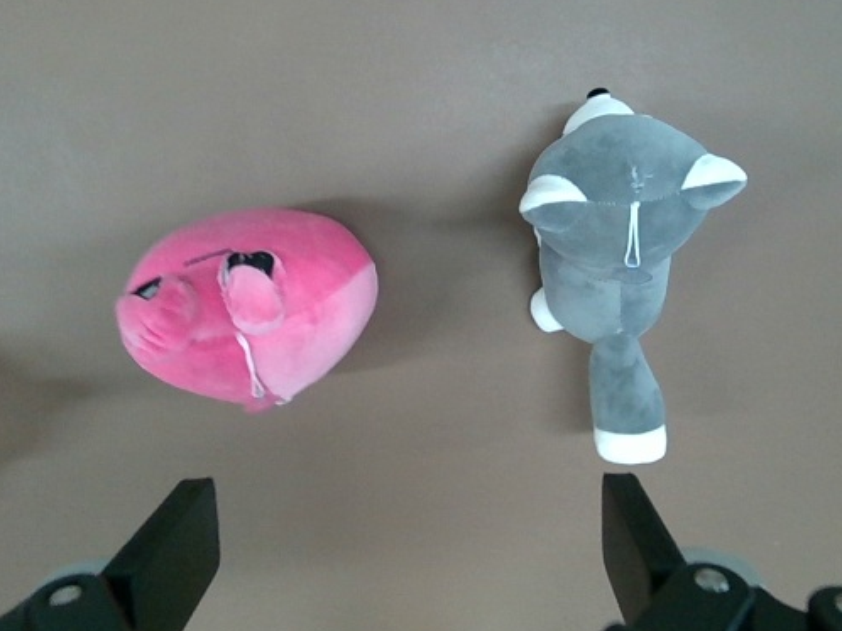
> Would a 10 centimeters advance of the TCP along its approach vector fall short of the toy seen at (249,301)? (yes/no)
Yes
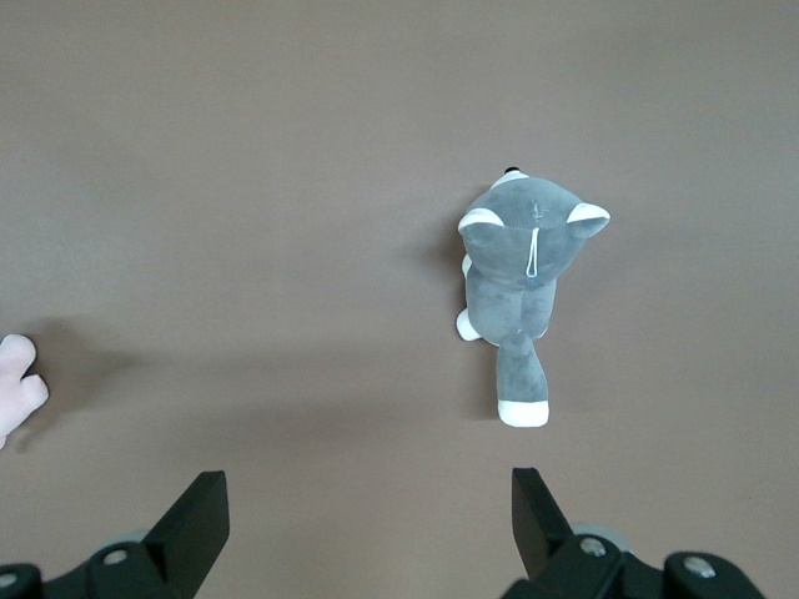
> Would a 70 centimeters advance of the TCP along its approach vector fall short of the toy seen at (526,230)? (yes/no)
No
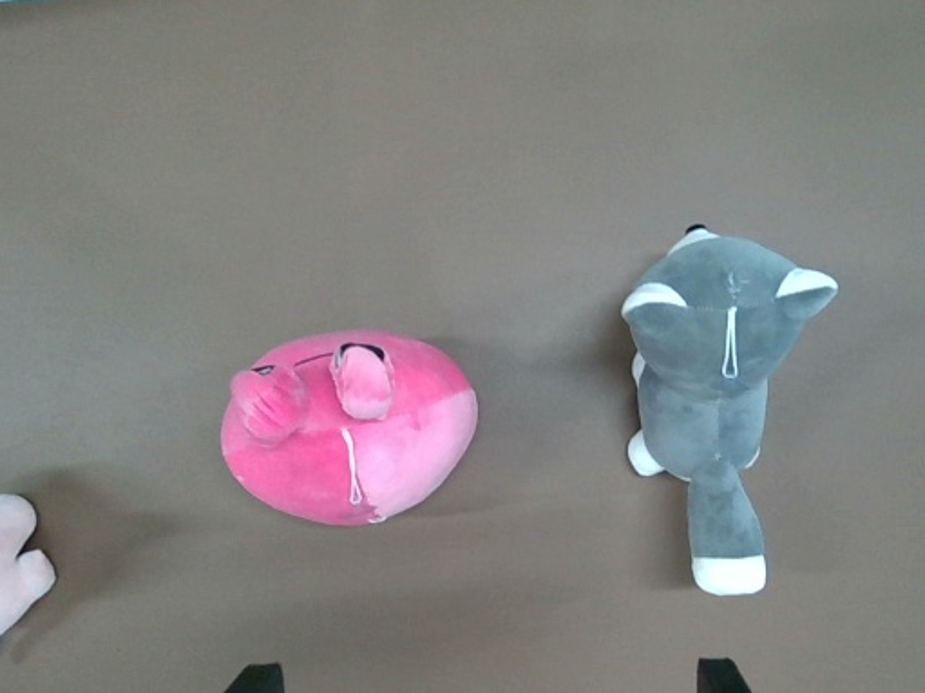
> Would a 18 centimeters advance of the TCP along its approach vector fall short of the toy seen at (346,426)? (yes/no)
Yes
